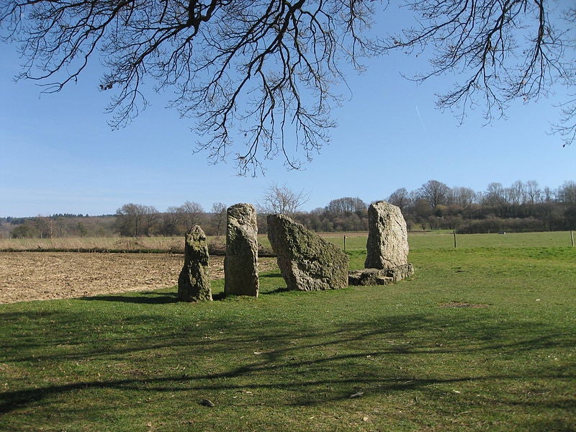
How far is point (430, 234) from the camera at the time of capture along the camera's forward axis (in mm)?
64750

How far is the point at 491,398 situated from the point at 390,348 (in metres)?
2.18

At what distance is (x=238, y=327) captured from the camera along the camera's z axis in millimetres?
8586

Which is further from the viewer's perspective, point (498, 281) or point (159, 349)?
point (498, 281)

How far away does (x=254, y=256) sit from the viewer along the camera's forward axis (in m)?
12.7

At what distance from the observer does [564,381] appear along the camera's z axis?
5164 mm

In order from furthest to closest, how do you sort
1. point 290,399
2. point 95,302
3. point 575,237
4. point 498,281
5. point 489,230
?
point 489,230 → point 575,237 → point 498,281 → point 95,302 → point 290,399

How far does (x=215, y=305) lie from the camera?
11086 millimetres

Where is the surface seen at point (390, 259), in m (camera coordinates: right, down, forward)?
(3.69, 1.56, 17.58)

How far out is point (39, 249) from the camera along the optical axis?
36.7m

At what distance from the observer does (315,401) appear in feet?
16.4

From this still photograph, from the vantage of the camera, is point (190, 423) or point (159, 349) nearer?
point (190, 423)

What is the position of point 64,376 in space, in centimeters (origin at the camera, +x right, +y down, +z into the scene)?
(-282, 202, 616)

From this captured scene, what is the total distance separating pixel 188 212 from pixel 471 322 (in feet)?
193

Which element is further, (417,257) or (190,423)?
(417,257)

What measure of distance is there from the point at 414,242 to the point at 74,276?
117 feet

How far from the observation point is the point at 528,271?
717 inches

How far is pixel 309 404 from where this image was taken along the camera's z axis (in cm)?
494

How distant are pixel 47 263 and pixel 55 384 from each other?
69.6ft

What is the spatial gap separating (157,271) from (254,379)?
15.9 meters

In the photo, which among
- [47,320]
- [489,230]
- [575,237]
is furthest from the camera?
[489,230]

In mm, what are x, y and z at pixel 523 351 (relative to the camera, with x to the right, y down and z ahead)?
(3147, 1802, 6531)

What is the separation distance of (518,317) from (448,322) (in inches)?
52.2
